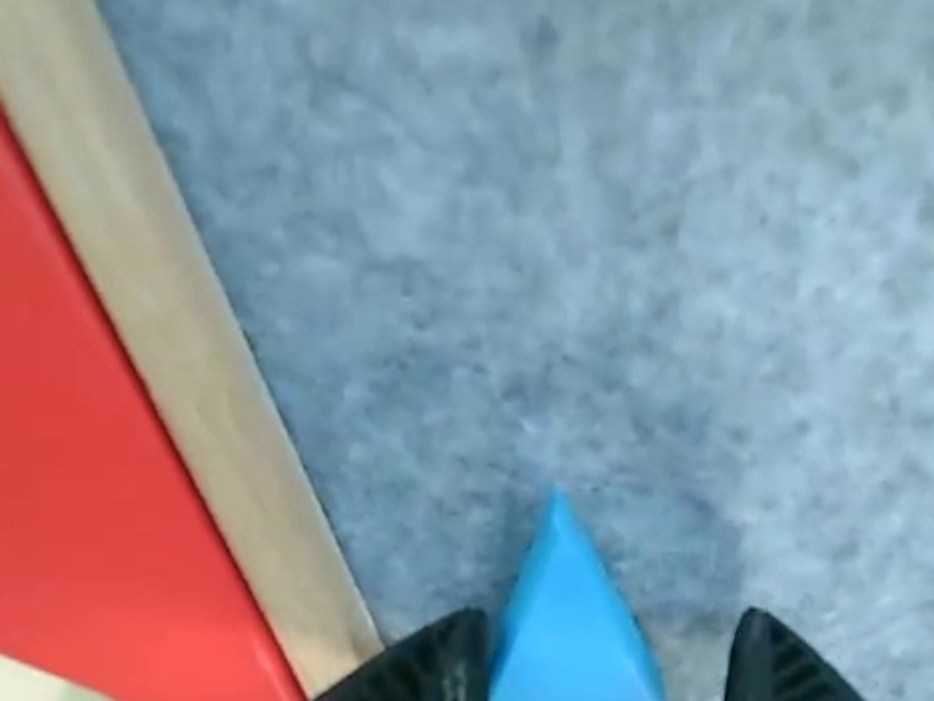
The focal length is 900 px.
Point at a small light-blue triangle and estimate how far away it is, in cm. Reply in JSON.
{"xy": [573, 668], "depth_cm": 12.3}
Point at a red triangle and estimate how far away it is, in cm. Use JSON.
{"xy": [50, 536], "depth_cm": 11.4}
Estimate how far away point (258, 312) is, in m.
0.111
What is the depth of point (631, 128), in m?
0.100
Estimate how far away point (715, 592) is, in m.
0.127
